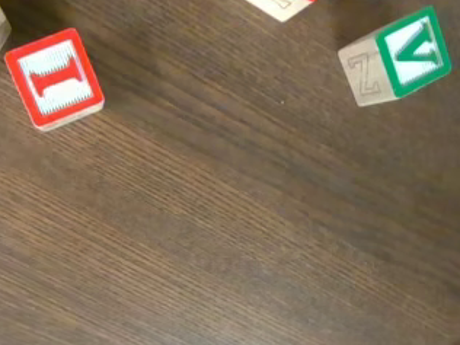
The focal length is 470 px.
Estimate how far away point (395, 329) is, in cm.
26.1
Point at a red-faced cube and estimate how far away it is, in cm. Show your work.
Location: (50, 69)
Endpoints: (39, 40), (72, 121)
Apparent span = √((72 − 39)² + (121 − 40)²) = 87 px
Physical span ≈ 3.2 cm
Distance from the camera = focal length × physical span / apparent span = 470 × 3.2 / 87 = 17.3 cm
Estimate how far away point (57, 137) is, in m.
0.216
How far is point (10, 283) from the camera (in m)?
0.223
